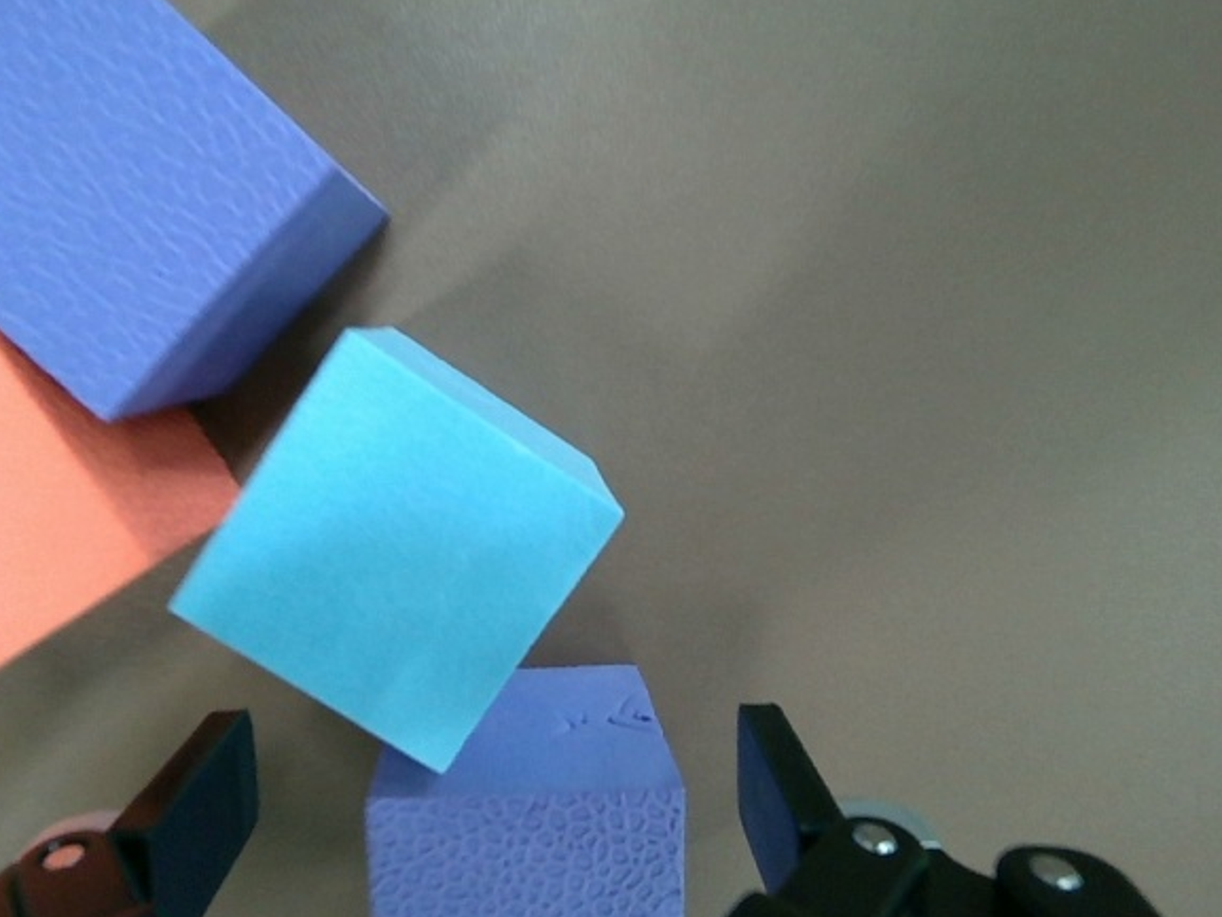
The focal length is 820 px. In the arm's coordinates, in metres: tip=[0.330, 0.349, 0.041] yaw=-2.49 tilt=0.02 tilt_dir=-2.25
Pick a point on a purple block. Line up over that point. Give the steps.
Purple block: at (549, 826)
Spot straight below the gripper: (504, 637)
Error right in the picture ≈ 0.010 m
Error up in the picture ≈ -0.011 m
Picture right, in the arm's axes = (cos(yaw), sin(yaw)) = (cos(-2.49), sin(-2.49)) = (-0.795, -0.606)
Picture up, in the arm's axes = (-sin(yaw), cos(yaw)) = (0.606, -0.795)
Move = error right × picture right + error up × picture up = 0.010 × (-0.795, -0.606) + (-0.011) × (0.606, -0.795) = (-0.015, 0.003) m
Goal = tip + move = (0.330, 0.349) + (-0.015, 0.003) = (0.315, 0.352) m
Length of the move = √((-0.015)² + 0.003²) = 0.015 m
Lined up to begin with (within 0.02 m)? 0.015 < 0.02, so yes
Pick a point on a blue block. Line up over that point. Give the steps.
Blue block: at (83, 166)
Spot straight below the gripper: (504, 637)
Error right in the picture ≈ -0.066 m
Error up in the picture ≈ 0.106 m
Picture right, in the arm's axes = (cos(yaw), sin(yaw)) = (cos(-2.49), sin(-2.49)) = (-0.795, -0.606)
Picture up, in the arm's axes = (-sin(yaw), cos(yaw)) = (0.606, -0.795)
Move = error right × picture right + error up × picture up = -0.066 × (-0.795, -0.606) + 0.106 × (0.606, -0.795) = (0.117, -0.044) m
Goal = tip + move = (0.330, 0.349) + (0.117, -0.044) = (0.447, 0.305) m
Length of the move = √(0.117² + (-0.044)²) = 0.125 m
Lined up to begin with (within 0.02 m)? 0.125 ≥ 0.02, so no
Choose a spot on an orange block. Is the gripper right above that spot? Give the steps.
Orange block: at (18, 505)
Spot straight below the gripper: (504, 637)
Error right in the picture ≈ -0.083 m
Error up in the picture ≈ 0.048 m
Picture right, in the arm's axes = (cos(yaw), sin(yaw)) = (cos(-2.49), sin(-2.49)) = (-0.795, -0.606)
Picture up, in the arm's axes = (-sin(yaw), cos(yaw)) = (0.606, -0.795)
Move = error right × picture right + error up × picture up = -0.083 × (-0.795, -0.606) + 0.048 × (0.606, -0.795) = (0.095, 0.012) m
Goal = tip + move = (0.330, 0.349) + (0.095, 0.012) = (0.425, 0.361) m
Length of the move = √(0.095² + 0.012²) = 0.096 m
Lined up (within 0.02 m)? 0.096 ≥ 0.02, so no
